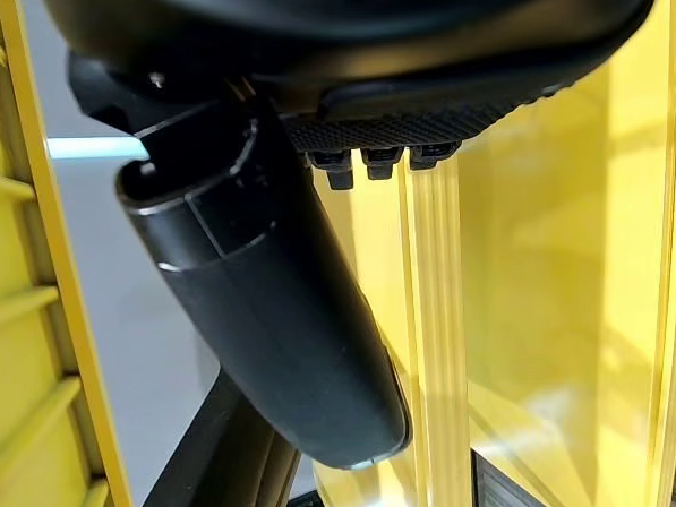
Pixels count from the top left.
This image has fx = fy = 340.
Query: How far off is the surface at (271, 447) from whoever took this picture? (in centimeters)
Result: 9.8 centimeters, roughly.
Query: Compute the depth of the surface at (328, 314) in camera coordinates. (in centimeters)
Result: Looks like 6.9 centimeters.
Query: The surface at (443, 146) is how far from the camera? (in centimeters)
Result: 11.6 centimeters.
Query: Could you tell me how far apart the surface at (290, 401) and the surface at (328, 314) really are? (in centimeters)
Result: Close to 2.4 centimeters.
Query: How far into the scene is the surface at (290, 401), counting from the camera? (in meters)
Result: It's about 0.075 meters away.
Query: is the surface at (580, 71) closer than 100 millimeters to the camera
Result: Yes.
